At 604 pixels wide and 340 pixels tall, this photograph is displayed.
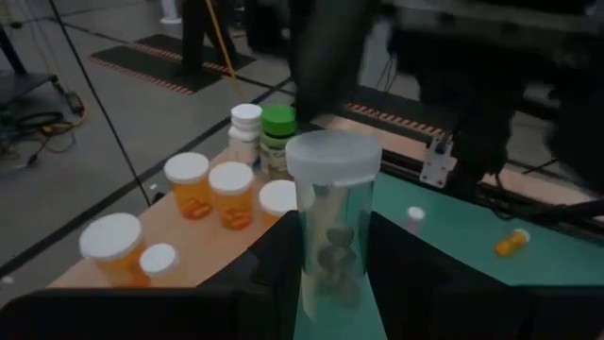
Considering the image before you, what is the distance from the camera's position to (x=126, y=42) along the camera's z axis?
3.51m

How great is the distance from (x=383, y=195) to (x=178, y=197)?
0.40 m

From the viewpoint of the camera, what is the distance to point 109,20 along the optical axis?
3967 millimetres

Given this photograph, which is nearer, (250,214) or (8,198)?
(250,214)

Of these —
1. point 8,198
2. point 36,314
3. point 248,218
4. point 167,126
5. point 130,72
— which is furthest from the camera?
point 130,72

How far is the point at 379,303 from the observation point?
0.09 m

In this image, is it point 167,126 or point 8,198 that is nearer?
point 8,198

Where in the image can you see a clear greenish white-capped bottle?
[332,217]

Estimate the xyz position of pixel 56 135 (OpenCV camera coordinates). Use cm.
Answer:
(-171.2, -25.7, 208.2)

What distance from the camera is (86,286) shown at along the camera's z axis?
10.92 inches

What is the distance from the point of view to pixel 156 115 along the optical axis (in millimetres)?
2328

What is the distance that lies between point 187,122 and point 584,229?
7.469 feet

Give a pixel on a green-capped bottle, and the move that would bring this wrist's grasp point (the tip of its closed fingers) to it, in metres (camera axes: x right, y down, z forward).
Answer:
(278,133), offset (-0.040, -0.065, 0.250)

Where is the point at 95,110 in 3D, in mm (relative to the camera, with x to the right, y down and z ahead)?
(-1627, -488, 2357)

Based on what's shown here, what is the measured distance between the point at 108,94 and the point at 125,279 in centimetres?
280.4

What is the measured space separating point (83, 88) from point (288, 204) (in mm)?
3105

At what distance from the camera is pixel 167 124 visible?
2248mm

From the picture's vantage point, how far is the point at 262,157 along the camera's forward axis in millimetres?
388

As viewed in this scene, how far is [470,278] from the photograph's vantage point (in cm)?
6.1
